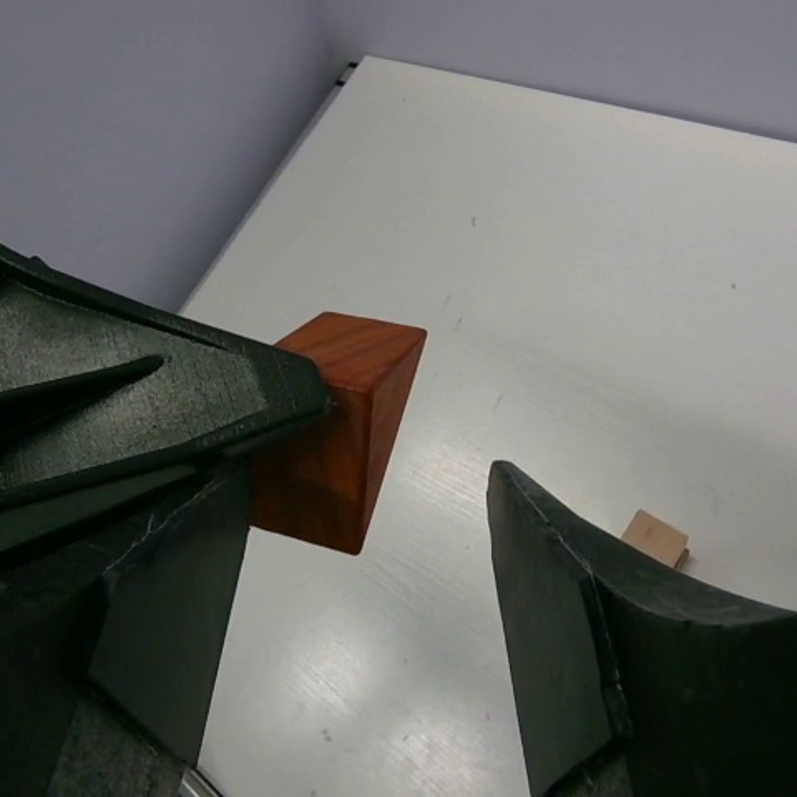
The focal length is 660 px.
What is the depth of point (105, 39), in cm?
59.7
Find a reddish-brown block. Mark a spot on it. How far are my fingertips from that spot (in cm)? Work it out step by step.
Where the fingertips would meet: pixel (367, 476), depth ~ 14.9 cm
Reddish-brown block: pixel (319, 477), depth ~ 14.5 cm
Forward = object depth - fingertip depth = 14.5 - 14.9 = -0.4 cm
Right of the fingertips ~ -1.0 cm
Down from the fingertips ~ 0.0 cm
Straight-line distance = sqrt(forward**2 + right**2 + down**2) = sqrt((-0.4)**2 + (-1.0)**2 + 0.0**2) = 1.1 cm
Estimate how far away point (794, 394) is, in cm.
47.4
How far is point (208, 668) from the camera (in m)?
0.117
